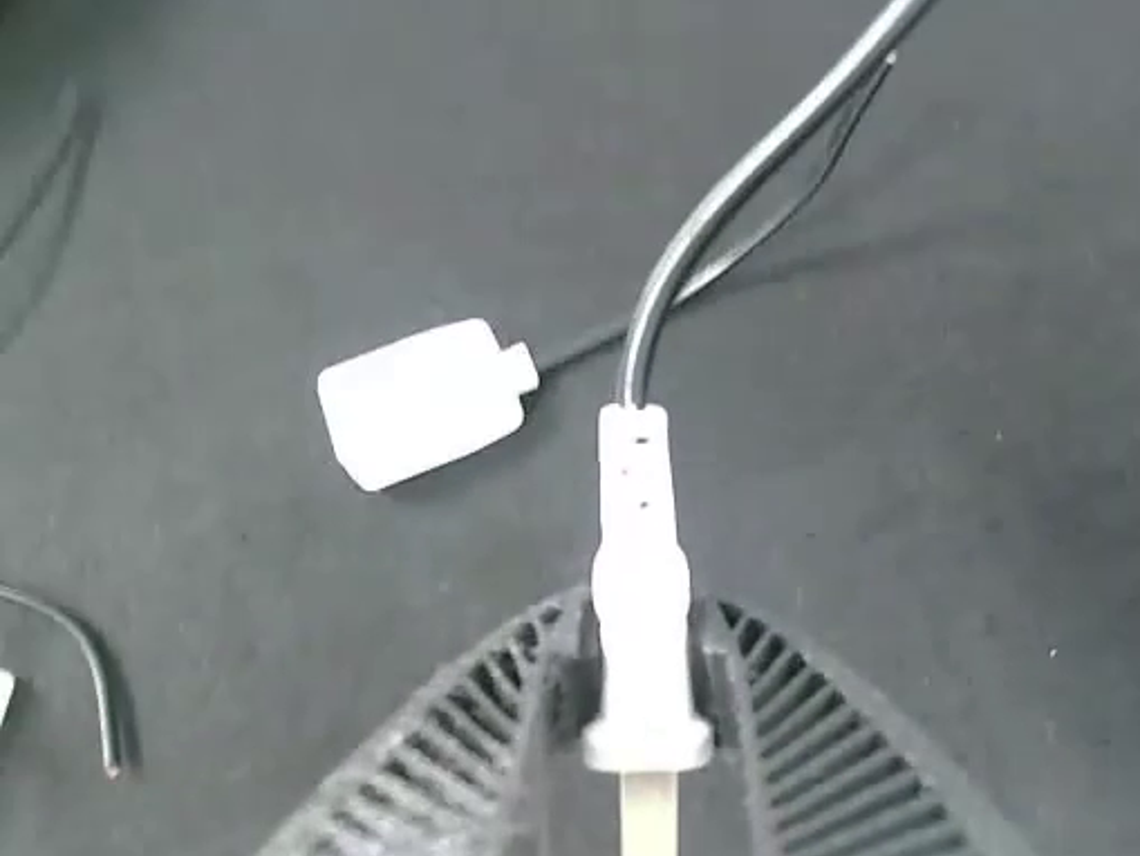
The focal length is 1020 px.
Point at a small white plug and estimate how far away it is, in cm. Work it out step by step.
Position in the image: (431, 397)
Edge pixels: (333, 436), (532, 360)
Apparent span = √((532 - 333)² + (436 - 360)²) = 213 px
True span ≈ 5.6 cm
Distance from the camera = focal length × true span / apparent span = 1020 × 5.6 / 213 = 26.8 cm
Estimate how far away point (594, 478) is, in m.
0.27
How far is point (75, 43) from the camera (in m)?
0.38
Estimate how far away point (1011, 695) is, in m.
0.23
